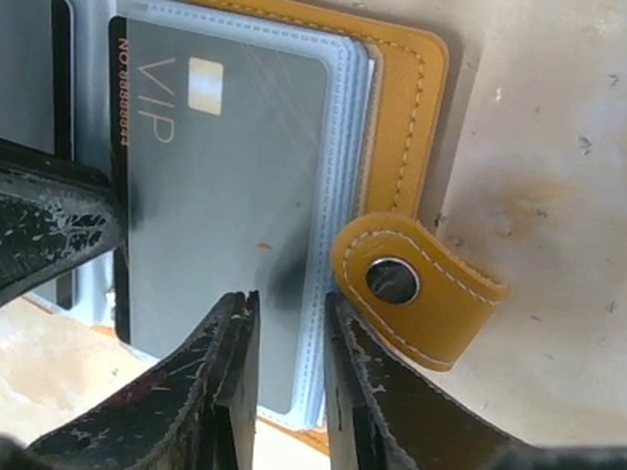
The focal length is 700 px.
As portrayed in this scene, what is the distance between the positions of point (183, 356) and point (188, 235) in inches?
2.53

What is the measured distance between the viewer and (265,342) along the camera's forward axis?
0.535 feet

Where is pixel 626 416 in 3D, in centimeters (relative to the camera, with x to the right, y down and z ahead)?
(6.0, 3.5, 13.4)

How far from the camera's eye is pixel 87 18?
0.158 m

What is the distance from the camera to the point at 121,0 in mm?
152

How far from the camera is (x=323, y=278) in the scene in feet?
0.487

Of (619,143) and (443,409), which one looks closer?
(443,409)

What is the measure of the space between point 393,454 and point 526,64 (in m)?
0.079

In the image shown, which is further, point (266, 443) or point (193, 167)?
point (266, 443)

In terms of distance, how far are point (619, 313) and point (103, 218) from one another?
0.112 metres

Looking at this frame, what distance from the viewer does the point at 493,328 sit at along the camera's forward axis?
0.465ft

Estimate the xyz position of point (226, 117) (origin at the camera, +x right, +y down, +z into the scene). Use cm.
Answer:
(-1.8, -2.5, 14.7)

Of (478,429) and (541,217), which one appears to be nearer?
(478,429)

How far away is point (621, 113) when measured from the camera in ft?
0.380

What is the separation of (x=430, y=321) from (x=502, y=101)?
43 millimetres

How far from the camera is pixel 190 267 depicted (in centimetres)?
16.8

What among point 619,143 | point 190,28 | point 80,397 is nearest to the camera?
point 619,143

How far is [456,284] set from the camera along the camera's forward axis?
0.129 meters

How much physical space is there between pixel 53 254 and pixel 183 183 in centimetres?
3.4

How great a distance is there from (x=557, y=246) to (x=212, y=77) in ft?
0.253

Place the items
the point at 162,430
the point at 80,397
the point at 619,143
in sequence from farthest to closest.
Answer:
the point at 80,397 → the point at 619,143 → the point at 162,430

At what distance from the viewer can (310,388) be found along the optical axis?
0.162 metres

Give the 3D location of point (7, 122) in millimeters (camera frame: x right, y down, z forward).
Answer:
(-82, -30, 184)
